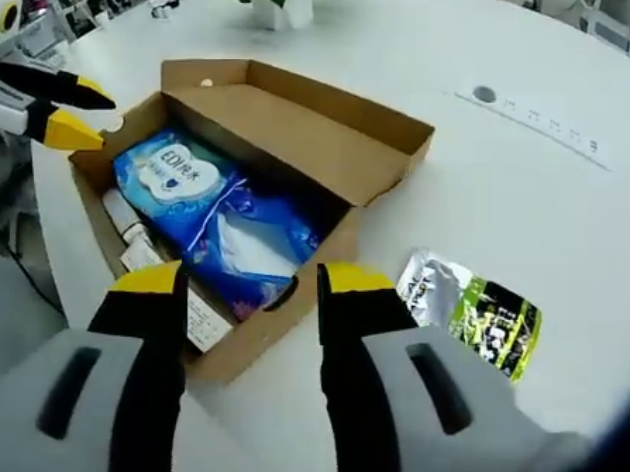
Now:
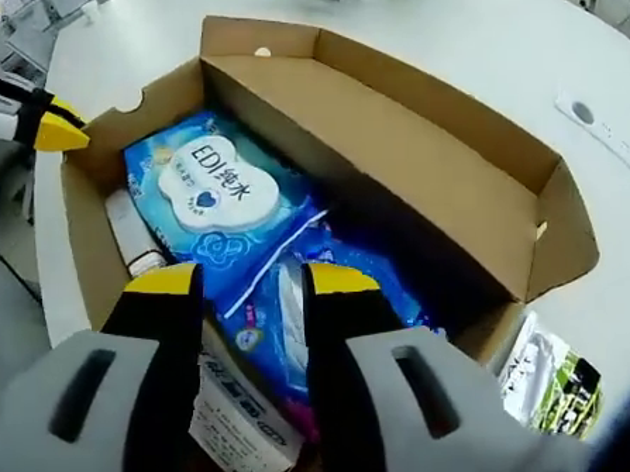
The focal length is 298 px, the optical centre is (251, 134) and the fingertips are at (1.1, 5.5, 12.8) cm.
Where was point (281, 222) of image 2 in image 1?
[220, 191]
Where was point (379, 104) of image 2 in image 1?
[291, 111]
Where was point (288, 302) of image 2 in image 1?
[224, 233]
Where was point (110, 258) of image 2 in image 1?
[110, 232]
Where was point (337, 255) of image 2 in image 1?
[253, 204]
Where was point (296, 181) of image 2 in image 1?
[229, 165]
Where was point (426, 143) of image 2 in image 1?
[320, 132]
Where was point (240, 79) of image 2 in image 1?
[191, 105]
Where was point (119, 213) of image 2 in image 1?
[112, 203]
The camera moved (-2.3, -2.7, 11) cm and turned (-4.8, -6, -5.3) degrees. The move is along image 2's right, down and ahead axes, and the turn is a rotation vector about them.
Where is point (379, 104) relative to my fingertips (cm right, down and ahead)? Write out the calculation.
In image 1: (291, 111)
Lens distortion: too large to triangulate
Depth ≈ 23.8 cm
Right of the camera ≈ 11.1 cm
Down from the camera ≈ -2.5 cm
Offset = (right, down, depth) - fingertips = (11.1, -2.5, 23.8) - (1.1, 5.5, 12.8) = (10.0, -8.0, 11.0) cm
Between the fingers? no
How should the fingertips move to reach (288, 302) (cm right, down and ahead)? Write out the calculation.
In image 1: (224, 233)
Lens distortion: too large to triangulate
Depth ≈ 13.5 cm
Right of the camera ≈ 1.9 cm
Down from the camera ≈ 8.7 cm
Offset = (right, down, depth) - fingertips = (1.9, 8.7, 13.5) - (1.1, 5.5, 12.8) = (0.8, 3.2, 0.7) cm
Between the fingers? no
